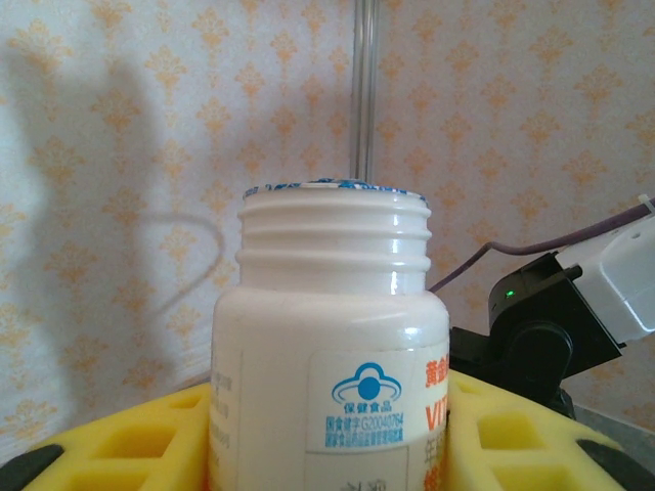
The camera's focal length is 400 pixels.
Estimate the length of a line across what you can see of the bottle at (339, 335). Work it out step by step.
Real size ≈ 3.9 cm
Edges: (212, 335), (448, 335)
Apparent size = 448 − 212 = 236 px
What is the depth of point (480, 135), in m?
0.706
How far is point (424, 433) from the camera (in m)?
0.061
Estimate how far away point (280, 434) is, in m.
0.055
